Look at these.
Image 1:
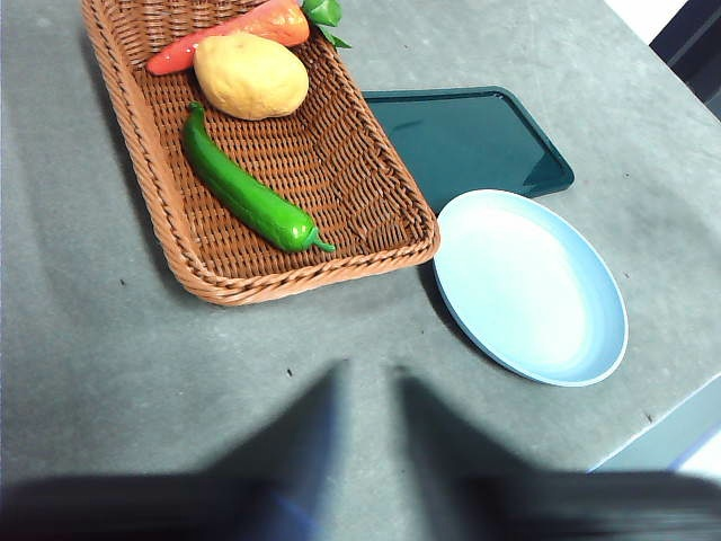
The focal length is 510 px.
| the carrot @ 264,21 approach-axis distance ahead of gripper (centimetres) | 35 |
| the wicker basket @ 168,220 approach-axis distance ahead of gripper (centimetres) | 17 |
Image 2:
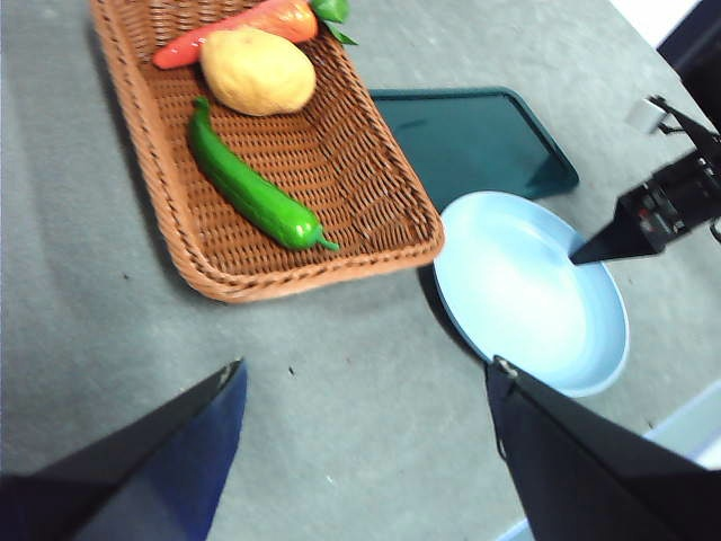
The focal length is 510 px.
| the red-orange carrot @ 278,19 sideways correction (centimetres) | 7 left |
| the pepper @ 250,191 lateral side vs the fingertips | left |
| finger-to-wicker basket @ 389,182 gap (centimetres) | 30 |
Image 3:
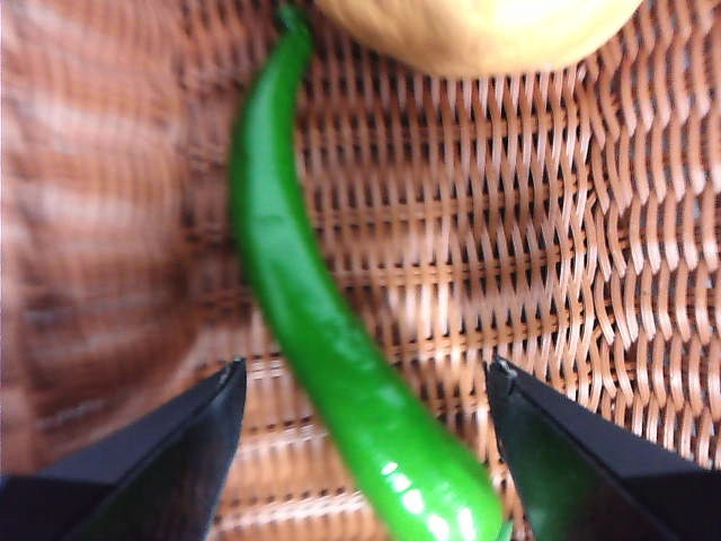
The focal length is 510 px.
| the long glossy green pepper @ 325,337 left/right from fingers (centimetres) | 1 left |
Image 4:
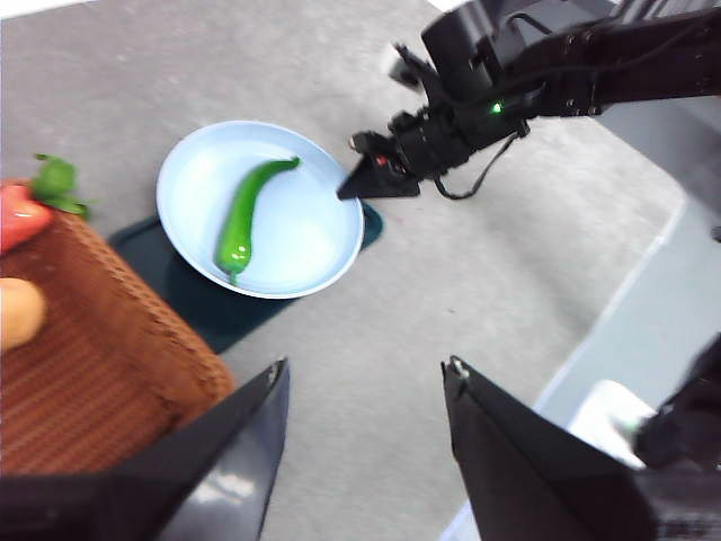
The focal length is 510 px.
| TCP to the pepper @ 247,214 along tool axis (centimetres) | 41 |
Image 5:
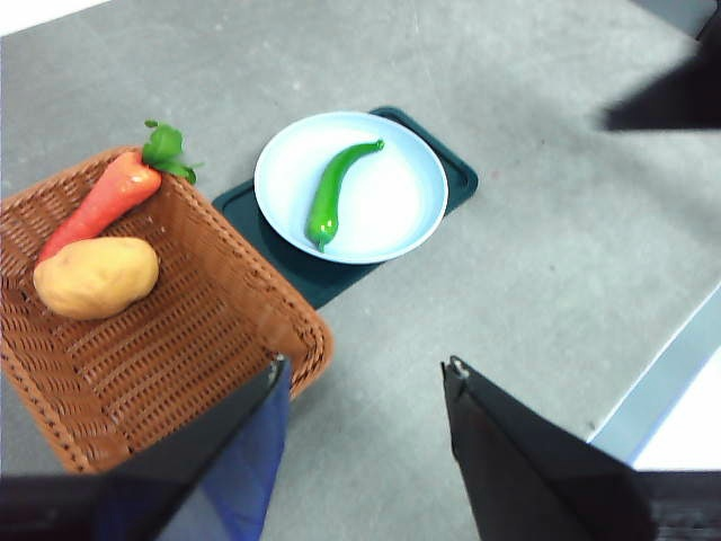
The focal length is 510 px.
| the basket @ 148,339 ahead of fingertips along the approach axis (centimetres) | 27 |
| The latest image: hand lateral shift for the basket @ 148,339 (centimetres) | 19 left |
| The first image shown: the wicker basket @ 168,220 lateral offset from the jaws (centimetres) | 11 left |
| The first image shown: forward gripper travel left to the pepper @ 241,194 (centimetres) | 24 |
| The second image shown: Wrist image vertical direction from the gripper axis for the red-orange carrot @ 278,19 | up |
